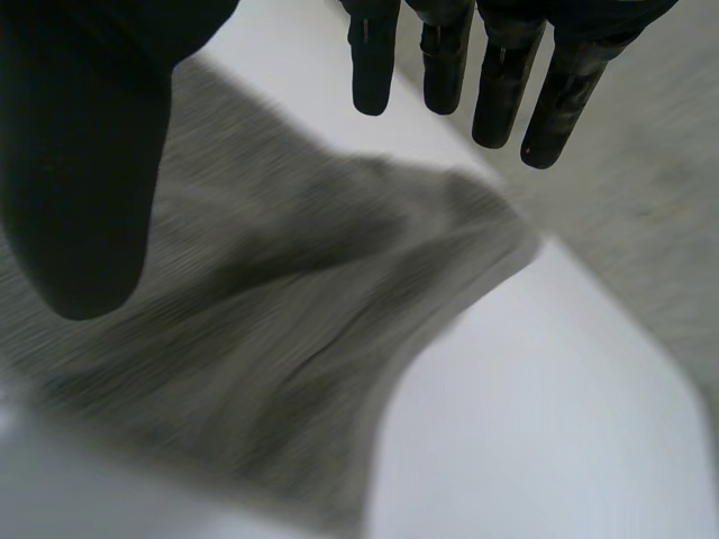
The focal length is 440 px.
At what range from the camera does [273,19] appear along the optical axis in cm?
51.8

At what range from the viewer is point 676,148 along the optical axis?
20.85 inches

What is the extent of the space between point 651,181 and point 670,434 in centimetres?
30.4

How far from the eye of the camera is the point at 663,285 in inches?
23.06

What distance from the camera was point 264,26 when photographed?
0.494 meters

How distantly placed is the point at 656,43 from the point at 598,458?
1.523ft

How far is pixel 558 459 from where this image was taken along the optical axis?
1.179 feet

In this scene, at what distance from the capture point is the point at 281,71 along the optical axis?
0.457m

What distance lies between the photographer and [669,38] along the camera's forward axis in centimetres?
50.0

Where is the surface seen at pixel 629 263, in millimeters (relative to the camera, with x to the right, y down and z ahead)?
(373, -3, 599)

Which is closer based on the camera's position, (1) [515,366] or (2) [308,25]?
(1) [515,366]

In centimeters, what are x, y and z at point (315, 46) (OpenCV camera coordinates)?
(-5.0, -27.1, 54.4)

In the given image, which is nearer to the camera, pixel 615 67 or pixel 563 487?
pixel 563 487

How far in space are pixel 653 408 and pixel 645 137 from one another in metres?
0.326

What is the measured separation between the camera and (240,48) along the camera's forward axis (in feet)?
1.416

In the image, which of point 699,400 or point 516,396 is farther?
point 699,400

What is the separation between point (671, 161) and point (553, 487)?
1.410 feet

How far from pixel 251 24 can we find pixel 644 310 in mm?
621

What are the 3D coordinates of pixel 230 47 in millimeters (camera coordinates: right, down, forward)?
(-120, -210, 422)

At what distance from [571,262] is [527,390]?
29.6cm

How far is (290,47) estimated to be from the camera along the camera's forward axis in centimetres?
50.1
